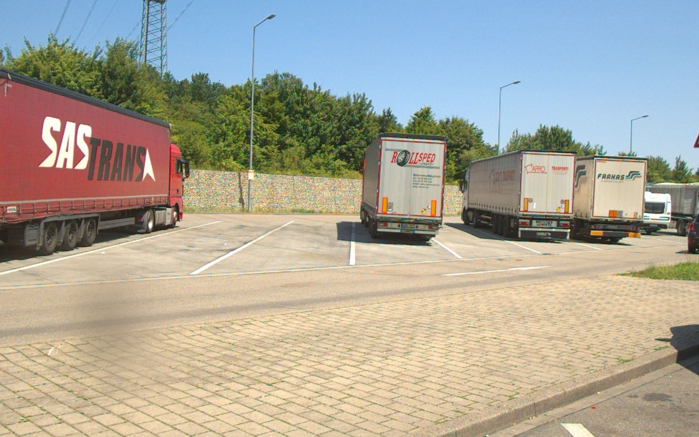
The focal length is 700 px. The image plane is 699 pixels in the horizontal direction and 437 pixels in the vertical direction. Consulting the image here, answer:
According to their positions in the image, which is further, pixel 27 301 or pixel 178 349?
pixel 27 301

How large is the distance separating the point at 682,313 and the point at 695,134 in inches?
339

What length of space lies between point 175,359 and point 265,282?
7.79 metres

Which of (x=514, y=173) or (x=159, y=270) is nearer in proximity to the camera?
(x=159, y=270)

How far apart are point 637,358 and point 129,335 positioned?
5111mm

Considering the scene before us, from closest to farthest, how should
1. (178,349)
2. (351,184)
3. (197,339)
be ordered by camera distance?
(178,349)
(197,339)
(351,184)

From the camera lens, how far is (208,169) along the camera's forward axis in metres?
48.4

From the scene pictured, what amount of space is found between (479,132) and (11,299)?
65.7 metres

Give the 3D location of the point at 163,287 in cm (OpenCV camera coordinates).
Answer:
(-341, 120, 1305)

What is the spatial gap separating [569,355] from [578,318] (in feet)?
7.86

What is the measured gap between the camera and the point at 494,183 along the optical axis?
37.7m

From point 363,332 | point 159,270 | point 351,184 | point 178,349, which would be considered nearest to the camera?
point 178,349

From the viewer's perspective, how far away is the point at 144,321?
886 centimetres

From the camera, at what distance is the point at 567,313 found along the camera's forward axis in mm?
9577

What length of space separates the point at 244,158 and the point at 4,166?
36.3 metres

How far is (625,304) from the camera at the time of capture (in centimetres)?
1076

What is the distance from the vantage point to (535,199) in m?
31.9

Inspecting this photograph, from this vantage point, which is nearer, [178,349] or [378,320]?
[178,349]

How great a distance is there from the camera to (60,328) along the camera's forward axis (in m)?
8.40

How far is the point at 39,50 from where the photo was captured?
45.3 m

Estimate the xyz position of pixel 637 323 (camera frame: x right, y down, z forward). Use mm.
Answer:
(3701, 1289, 8985)

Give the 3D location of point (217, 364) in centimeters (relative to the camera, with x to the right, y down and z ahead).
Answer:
(-115, 122, 622)

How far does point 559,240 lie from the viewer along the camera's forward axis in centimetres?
3346
